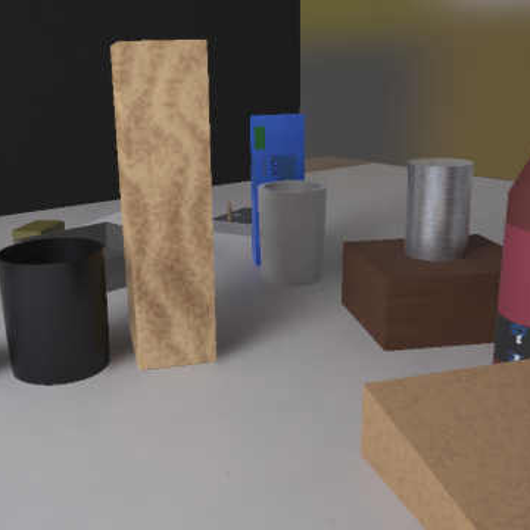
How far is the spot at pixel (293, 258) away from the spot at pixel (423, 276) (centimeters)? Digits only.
14.6
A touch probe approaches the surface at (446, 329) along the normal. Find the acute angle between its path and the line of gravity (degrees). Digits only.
90
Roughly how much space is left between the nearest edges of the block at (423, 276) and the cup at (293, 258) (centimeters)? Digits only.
4.7
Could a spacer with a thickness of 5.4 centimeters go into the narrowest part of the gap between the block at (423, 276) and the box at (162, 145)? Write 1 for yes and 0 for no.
1
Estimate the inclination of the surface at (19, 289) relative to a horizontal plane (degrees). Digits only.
90
